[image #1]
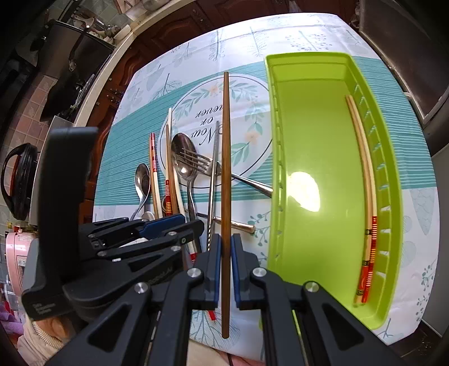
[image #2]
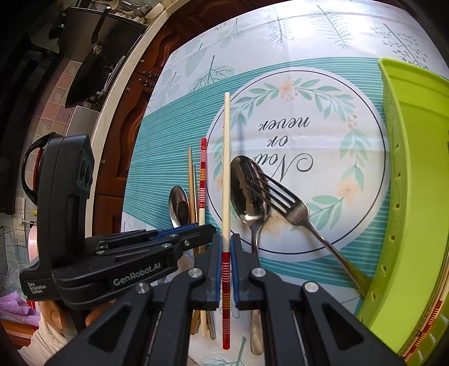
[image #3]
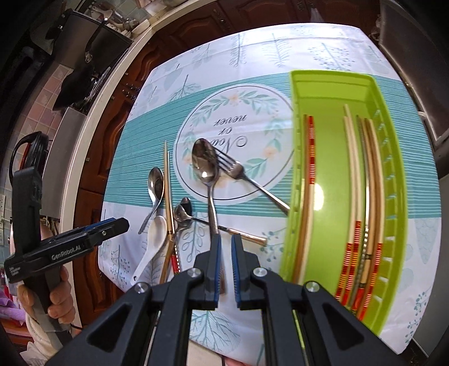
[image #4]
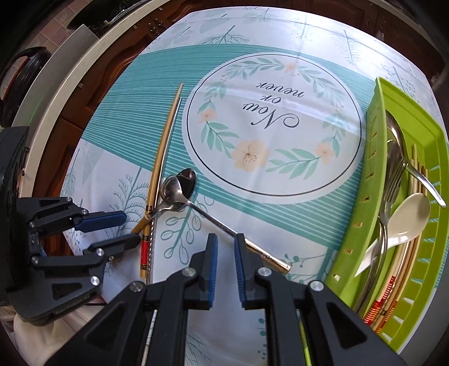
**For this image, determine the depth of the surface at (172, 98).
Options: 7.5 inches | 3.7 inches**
7.5 inches

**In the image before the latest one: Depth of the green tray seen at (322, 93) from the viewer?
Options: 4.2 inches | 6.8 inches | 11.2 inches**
6.8 inches

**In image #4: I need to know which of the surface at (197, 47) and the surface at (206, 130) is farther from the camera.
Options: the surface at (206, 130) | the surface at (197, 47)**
the surface at (197, 47)

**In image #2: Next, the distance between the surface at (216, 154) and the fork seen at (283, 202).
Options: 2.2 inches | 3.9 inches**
3.9 inches

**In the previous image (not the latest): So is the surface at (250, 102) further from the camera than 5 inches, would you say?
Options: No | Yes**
Yes

